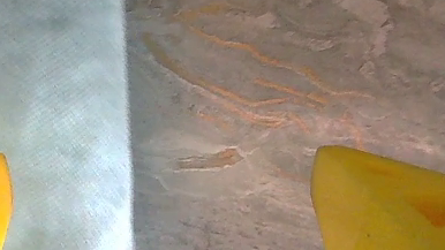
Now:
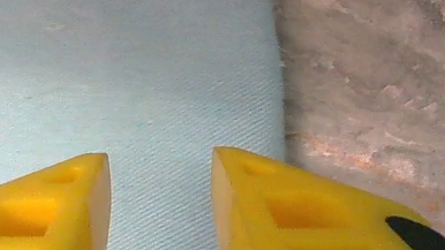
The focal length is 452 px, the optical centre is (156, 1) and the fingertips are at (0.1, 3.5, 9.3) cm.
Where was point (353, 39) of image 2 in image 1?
out of view
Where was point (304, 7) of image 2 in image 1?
[426, 20]
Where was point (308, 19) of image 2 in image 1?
[429, 33]
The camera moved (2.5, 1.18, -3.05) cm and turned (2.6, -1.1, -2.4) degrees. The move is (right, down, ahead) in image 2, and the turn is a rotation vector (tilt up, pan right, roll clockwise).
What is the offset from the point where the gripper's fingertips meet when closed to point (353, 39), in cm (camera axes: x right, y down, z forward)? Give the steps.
Match in image 1: out of view, so can't triangulate
Depth ≈ 14.4 cm
Right of the camera = (x - centre x) * depth / focal length = (353 - 156) * 14.4 / 452 = 6.3 cm
Down from the camera = (y - centre y) * depth / focal length = (39 - 1) * 14.4 / 452 = 1.2 cm
Offset = (right, down, depth) - fingertips = (6.3, 1.2, 14.4) - (0.1, 3.5, 9.3) = (6.2, -2.3, 5.1) cm
Would closing now pinch that exact spot? no
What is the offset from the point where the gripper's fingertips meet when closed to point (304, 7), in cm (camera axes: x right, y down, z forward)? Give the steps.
Match in image 1: (426, 20)
Lens distortion: small
With the camera's turn undone = (426, 20) rotated by (-2.6, 1.1, 2.4) degrees = (437, 53)
Parallax in x = 437 - 304 = 133 px
Pixels from centre = 437 - 156 = 281 px
Depth = (focal length * move right - pixels from centre * move ahead) / parallax = (452 * 2.5 - 281 * (-3.05)) / 133 = (1130 - (-857.05)) / 133 = 1987.05 / 133 = 14.9 cm
Right of the camera = (x - centre x) * depth / focal length = (304 - 156) * 14.9 / 452 = 4.9 cm
Down from the camera = (y - centre y) * depth / focal length = (7 - 1) * 14.9 / 452 = 0.2 cm
Offset = (right, down, depth) - fingertips = (4.9, 0.2, 14.9) - (0.1, 3.5, 9.3) = (4.8, -3.3, 5.6) cm
Would closing now pinch that exact spot? no
